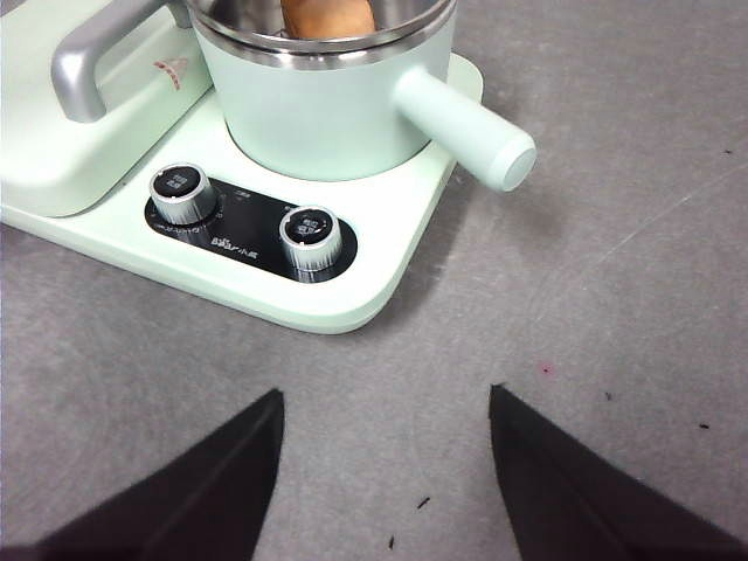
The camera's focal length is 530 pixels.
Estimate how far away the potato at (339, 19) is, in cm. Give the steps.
Actual size ≈ 5.2 cm
Endpoints: (284, 19), (373, 19)
Size in pixels = 373 − 284 = 89 px
Distance from the camera = focal length × actual size / size in pixels = 530 × 5.2 / 89 = 31.0 cm
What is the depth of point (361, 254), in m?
0.30
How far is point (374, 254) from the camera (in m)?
0.30
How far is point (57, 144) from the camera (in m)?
0.31
